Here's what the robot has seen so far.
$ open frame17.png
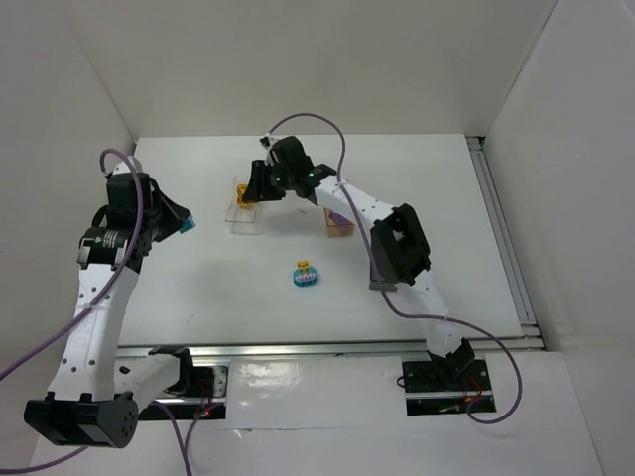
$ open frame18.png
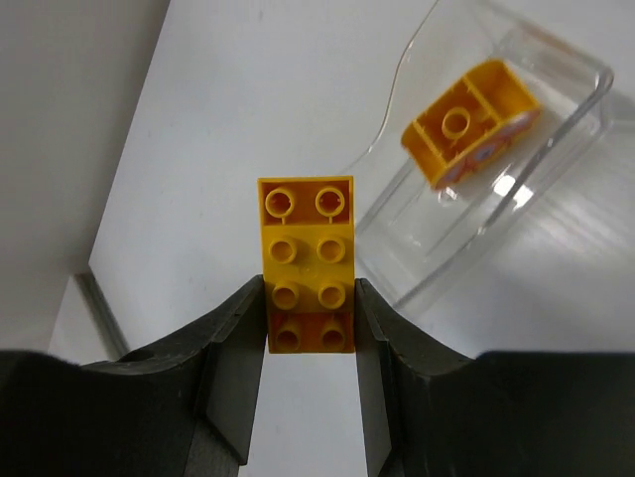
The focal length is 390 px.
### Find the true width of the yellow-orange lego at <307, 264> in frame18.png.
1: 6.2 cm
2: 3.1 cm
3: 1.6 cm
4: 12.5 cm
2

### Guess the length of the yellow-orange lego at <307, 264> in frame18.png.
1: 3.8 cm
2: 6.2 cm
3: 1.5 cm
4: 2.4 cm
2

